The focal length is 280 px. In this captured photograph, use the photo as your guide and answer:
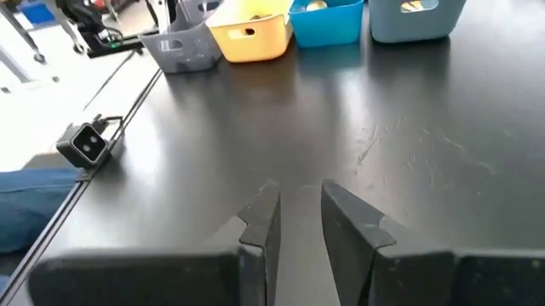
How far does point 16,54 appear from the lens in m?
3.37

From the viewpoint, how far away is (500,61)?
0.36m

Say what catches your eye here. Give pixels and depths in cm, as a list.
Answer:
- bright blue bin (328, 20): 46.1 cm

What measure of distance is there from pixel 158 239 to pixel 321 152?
19.3 centimetres

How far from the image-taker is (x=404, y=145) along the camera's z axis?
294 mm

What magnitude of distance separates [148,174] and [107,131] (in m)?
0.16

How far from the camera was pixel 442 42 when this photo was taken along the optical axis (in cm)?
42.4

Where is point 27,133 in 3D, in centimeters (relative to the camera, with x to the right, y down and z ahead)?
(-221.9, -17.8, 248.4)

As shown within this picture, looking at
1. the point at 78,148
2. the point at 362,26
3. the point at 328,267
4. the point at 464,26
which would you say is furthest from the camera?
the point at 362,26

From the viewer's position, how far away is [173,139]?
0.39m

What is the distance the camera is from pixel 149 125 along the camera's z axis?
43.5 cm

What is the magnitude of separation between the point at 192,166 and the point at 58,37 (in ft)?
17.13

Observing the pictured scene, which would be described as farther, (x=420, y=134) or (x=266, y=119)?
(x=266, y=119)

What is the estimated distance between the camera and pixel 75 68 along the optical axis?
136.84 inches

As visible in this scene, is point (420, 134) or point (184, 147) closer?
point (420, 134)

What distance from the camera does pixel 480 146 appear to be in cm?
27.3

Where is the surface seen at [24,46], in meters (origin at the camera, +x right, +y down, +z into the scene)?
(-3.133, -1.354, 3.466)

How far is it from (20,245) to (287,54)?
638mm
